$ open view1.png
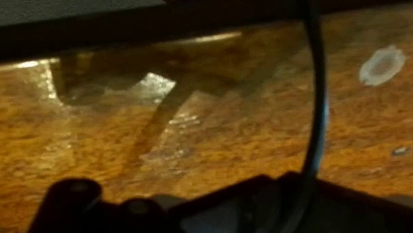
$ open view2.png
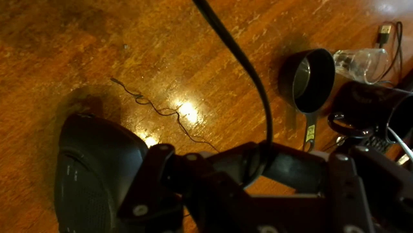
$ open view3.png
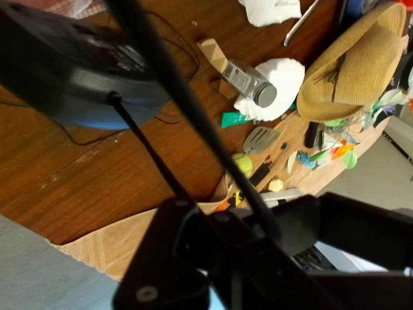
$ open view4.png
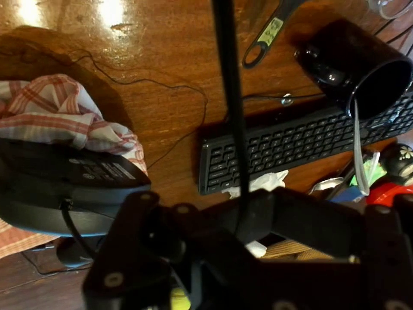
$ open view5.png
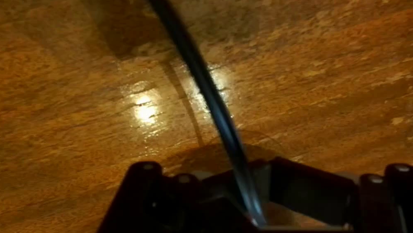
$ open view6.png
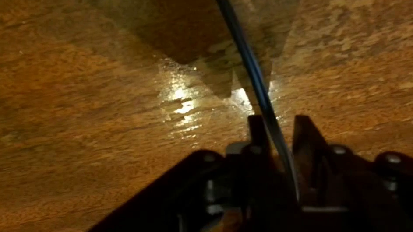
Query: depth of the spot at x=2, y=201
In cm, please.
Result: Somewhere near 21.3 centimetres.
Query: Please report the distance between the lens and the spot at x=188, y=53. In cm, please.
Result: The camera is 18.2 centimetres from the spot at x=188, y=53.
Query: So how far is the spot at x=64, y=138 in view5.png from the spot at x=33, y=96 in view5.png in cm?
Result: ~3.5 centimetres
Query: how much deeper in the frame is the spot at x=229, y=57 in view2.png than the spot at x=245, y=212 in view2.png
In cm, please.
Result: Estimated 22.4 centimetres.
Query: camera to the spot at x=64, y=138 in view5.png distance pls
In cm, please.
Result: Maybe 21.4 centimetres.
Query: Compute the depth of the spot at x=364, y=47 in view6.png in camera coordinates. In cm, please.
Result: Approximately 19.2 centimetres.
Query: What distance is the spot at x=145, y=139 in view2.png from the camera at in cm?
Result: I'd say 28.8 centimetres.
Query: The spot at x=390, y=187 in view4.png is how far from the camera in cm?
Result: Depth: 76.3 centimetres.
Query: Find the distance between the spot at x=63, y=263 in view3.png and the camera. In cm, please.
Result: Maybe 194.5 centimetres.
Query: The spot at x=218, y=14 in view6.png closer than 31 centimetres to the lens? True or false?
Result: true
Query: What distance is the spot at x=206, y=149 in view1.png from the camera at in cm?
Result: Approximately 17.7 centimetres.
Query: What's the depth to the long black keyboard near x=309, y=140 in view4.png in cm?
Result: Approximately 49.9 centimetres.
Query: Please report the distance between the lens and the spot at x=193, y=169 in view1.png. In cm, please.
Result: Its depth is about 18.3 centimetres.
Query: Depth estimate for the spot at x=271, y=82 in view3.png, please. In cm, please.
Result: That's 63.1 centimetres.
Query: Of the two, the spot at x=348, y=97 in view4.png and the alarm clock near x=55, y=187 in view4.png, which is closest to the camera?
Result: The alarm clock near x=55, y=187 in view4.png.
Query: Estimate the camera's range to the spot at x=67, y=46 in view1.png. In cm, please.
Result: That's 14.0 centimetres.
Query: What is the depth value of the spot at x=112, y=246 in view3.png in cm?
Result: Maybe 77.0 centimetres.
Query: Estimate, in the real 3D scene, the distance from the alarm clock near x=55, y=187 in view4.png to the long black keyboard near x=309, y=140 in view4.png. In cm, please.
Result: That's roughly 38.6 centimetres.
